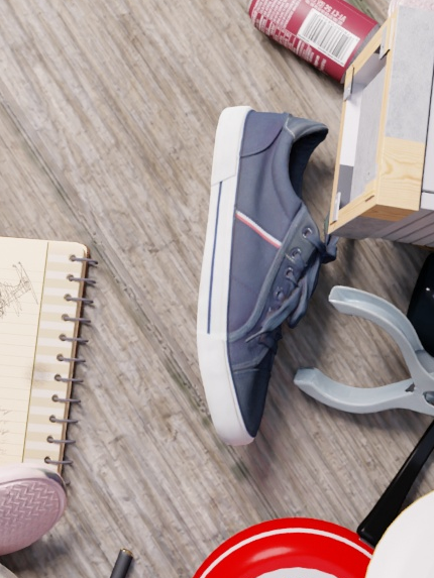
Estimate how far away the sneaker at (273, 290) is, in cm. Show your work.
Edges: (284, 113), (248, 444)
Real size across the view ~ 28.4 cm
Size in pixels = sqrt((284 - 248)**2 + (444 - 113)**2) = 333 px
Focal length ~ 930 px
Distance from the camera = focal length * real size / size in pixels = 930 * 28.4 / 333 = 79.3 cm
